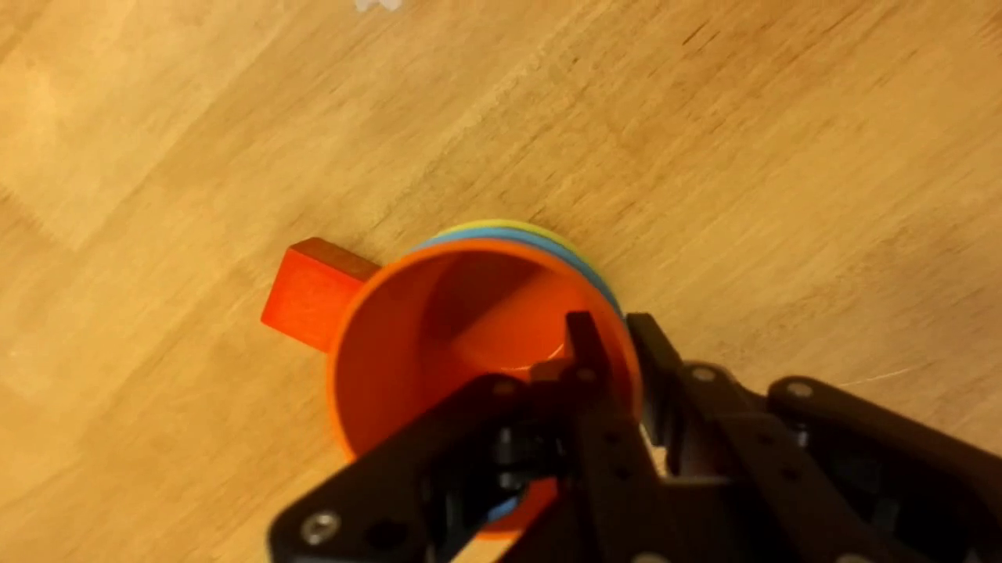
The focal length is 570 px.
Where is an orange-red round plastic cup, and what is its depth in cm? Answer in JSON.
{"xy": [454, 317], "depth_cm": 22.5}
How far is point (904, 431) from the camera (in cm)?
10.7
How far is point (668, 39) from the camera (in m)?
0.232
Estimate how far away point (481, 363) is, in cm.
23.4
